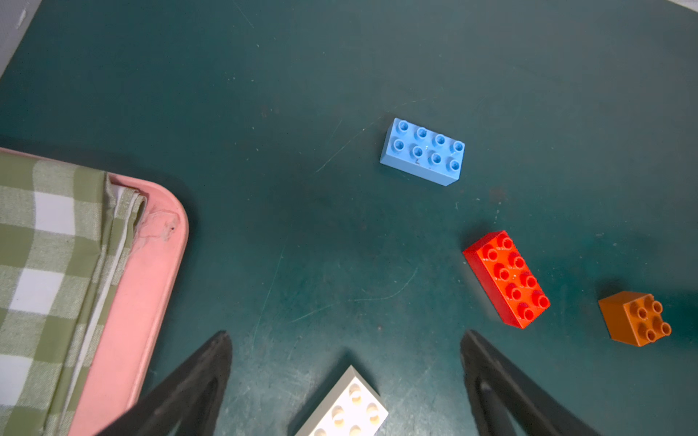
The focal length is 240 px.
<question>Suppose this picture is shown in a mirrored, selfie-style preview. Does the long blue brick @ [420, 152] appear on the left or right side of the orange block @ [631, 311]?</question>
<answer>right</answer>
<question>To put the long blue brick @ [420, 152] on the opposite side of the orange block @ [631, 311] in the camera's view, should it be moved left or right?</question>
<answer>right</answer>
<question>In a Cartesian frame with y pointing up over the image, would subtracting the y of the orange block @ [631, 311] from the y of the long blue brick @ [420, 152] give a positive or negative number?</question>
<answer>positive</answer>
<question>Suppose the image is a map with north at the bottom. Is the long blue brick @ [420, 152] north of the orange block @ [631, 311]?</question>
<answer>no</answer>
